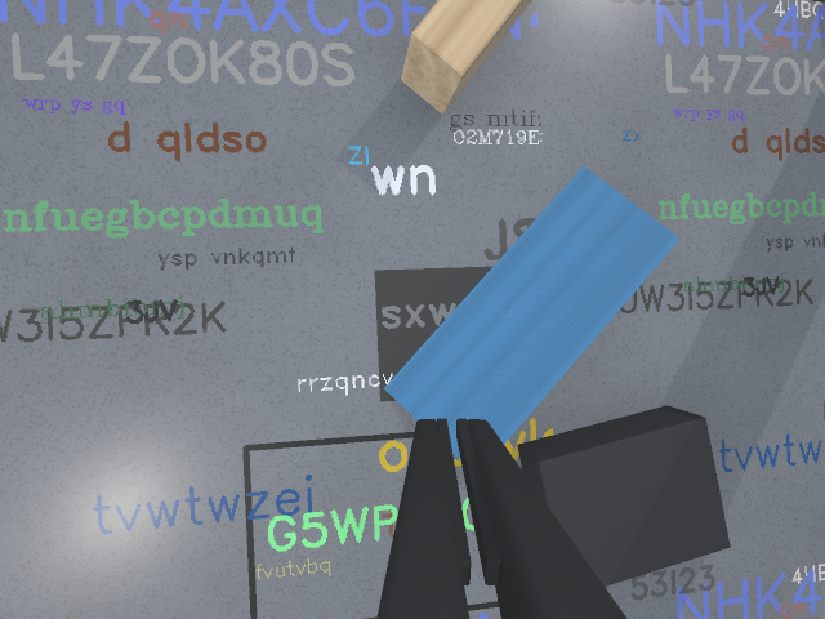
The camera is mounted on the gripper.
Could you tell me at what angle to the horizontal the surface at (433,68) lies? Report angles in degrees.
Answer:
90
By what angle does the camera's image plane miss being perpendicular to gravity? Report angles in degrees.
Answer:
8
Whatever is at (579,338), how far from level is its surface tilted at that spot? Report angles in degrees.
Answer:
16
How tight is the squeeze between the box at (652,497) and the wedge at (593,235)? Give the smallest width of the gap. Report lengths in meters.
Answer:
0.011
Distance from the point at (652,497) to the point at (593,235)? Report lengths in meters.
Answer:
0.111
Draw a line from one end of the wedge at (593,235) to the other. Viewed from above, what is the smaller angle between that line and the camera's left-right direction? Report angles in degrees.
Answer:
47
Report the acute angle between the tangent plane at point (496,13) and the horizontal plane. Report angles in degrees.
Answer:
1
